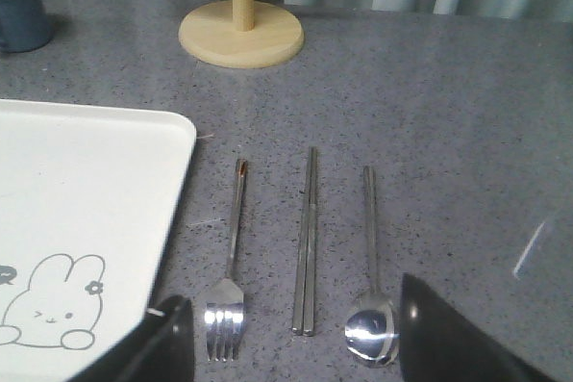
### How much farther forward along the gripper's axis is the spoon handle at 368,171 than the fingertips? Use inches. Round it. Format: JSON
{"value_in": 12}

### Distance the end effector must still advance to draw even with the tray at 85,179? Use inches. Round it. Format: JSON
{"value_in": 11}

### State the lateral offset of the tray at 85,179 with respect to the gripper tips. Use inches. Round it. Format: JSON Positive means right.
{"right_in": -7}

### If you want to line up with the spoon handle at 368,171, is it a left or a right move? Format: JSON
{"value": "right"}

